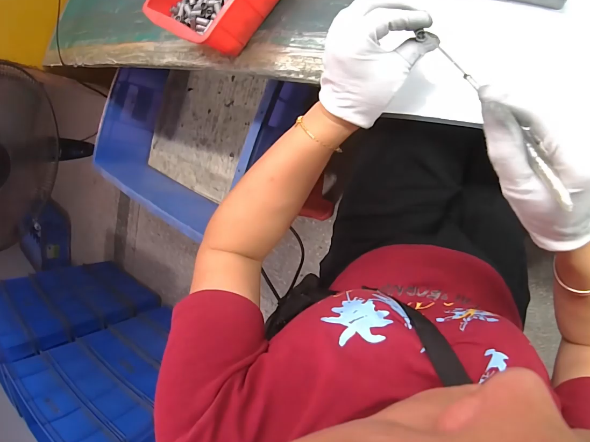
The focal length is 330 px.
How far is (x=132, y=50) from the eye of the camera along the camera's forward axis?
0.504m

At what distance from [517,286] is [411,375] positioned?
0.278 m

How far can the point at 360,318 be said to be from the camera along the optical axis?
9.36 inches

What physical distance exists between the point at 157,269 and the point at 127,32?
4.987 ft

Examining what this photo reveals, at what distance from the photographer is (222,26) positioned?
0.325 m

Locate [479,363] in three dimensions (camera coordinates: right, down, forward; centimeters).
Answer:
(13.1, 11.1, 20.2)

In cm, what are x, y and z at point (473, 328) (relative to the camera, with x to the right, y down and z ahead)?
(13.8, 9.0, 22.6)

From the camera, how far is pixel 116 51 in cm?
53.0

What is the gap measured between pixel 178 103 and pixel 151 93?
97 mm

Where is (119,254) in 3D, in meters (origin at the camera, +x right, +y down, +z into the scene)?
(-1.203, 0.236, 2.002)

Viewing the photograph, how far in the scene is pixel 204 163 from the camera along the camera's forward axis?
0.865m

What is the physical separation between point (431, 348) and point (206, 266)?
220 mm

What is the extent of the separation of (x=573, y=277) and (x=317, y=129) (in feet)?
0.815

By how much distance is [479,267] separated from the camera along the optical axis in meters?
0.358

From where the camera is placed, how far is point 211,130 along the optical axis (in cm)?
85.5

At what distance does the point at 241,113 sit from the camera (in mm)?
808

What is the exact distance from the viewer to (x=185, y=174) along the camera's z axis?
35.55 inches
